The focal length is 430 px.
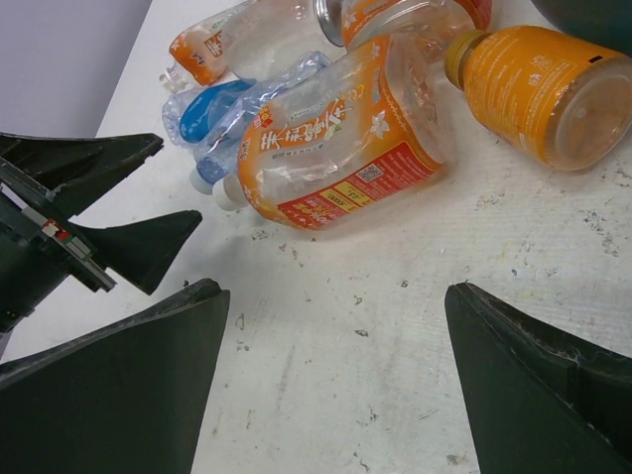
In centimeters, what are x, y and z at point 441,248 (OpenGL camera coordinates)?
(8.3, -0.8, -28.0)

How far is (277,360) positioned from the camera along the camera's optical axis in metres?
0.331

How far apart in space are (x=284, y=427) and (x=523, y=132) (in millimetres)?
247

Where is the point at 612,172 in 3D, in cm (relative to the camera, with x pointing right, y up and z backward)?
(16.8, 3.7, -23.1)

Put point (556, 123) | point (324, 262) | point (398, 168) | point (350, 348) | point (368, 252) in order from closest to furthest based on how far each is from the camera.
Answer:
point (556, 123) < point (398, 168) < point (350, 348) < point (368, 252) < point (324, 262)

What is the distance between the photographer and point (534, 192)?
25.5 cm

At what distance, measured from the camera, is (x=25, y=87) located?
0.698 meters

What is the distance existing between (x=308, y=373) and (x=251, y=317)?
7.9 centimetres

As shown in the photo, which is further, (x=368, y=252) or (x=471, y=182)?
(x=368, y=252)

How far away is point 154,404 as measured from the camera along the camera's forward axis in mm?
97

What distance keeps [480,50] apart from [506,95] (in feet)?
0.139

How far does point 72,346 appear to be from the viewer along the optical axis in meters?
0.089

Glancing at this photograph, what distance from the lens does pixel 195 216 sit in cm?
37.6

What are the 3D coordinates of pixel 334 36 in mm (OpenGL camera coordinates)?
(17, 174, -371)

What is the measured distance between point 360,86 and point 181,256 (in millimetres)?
271

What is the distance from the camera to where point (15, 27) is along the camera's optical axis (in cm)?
68.6

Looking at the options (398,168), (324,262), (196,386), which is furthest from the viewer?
(324,262)

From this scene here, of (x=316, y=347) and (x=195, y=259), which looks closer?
(x=316, y=347)

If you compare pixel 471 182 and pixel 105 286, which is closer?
pixel 471 182

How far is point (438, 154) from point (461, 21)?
0.099 meters

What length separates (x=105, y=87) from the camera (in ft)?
2.591

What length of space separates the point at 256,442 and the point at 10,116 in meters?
0.653

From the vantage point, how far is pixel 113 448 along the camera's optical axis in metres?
0.080
